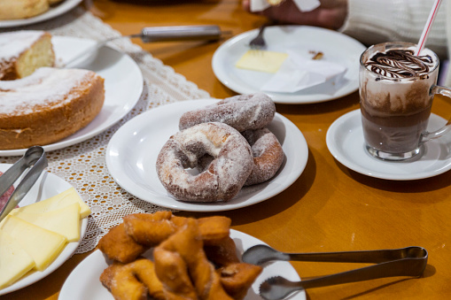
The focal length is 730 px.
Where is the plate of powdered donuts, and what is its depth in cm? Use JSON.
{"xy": [208, 153], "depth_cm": 68.9}
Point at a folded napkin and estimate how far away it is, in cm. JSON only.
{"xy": [304, 74], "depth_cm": 84.7}
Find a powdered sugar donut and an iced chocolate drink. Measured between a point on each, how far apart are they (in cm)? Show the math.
Powdered sugar donut: pixel (234, 112), depth ≈ 70.8 cm
Iced chocolate drink: pixel (396, 98), depth ≈ 68.5 cm
Gap across the image ≈ 15.3 cm
Depth gap = 70.8 - 68.5 = 2.3 cm
Straight-line distance = √(gap across the image² + depth gap²) = √(15.3² + 2.3²) = 15.5 cm
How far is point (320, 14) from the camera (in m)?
1.04
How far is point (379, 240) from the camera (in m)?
0.64
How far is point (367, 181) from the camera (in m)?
0.71
